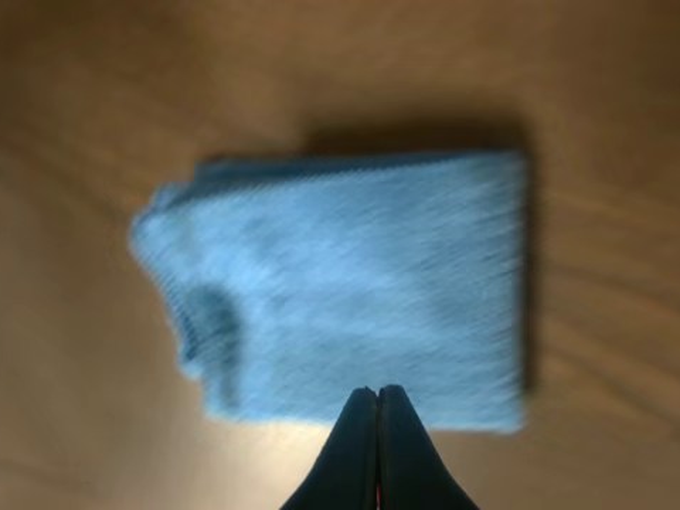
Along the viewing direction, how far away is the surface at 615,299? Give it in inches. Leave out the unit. 7.1
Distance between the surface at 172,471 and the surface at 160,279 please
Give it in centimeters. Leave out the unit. 13.2
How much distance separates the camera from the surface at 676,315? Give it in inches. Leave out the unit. 6.9
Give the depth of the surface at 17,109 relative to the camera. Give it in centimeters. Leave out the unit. 25.0
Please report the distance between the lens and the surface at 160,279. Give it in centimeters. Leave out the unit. 21.5
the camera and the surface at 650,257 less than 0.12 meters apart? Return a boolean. false
